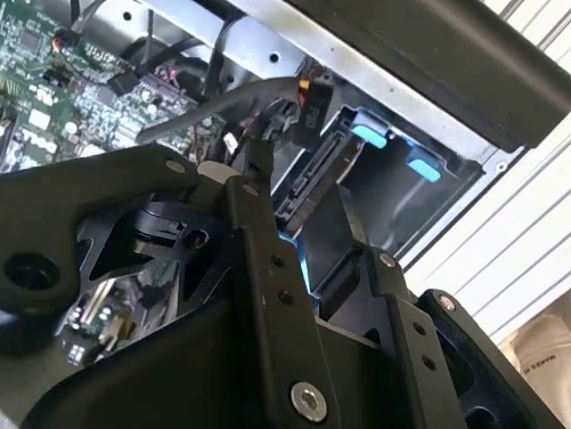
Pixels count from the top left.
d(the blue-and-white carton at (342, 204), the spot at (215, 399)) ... Can't see any blue-and-white carton.
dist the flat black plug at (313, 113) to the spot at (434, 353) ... 86 millimetres.
